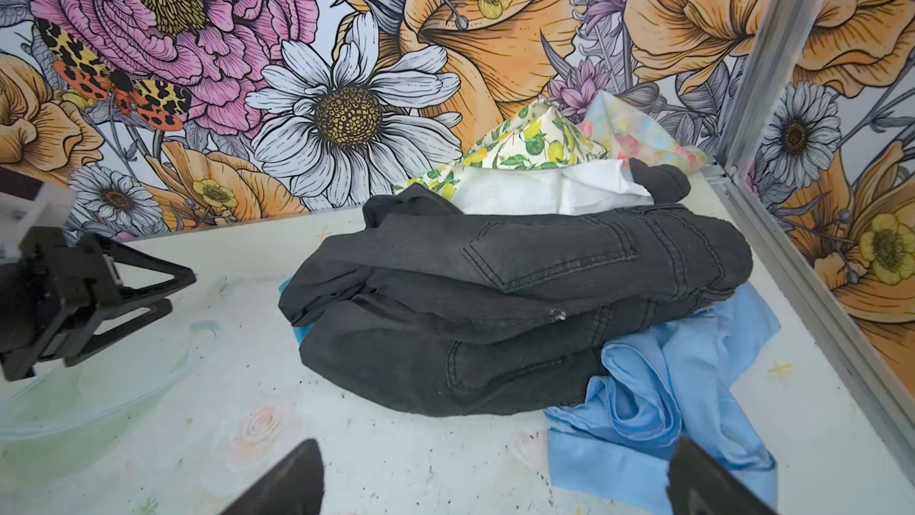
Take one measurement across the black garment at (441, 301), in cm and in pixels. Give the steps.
True size ≈ 39.3 cm
Opposite edges: (284, 291), (677, 318)
Size in pixels = sqrt((677 - 284)^2 + (318 - 291)^2) = 394 px
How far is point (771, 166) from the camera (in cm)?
49.5
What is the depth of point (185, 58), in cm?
45.0
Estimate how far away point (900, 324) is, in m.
0.345
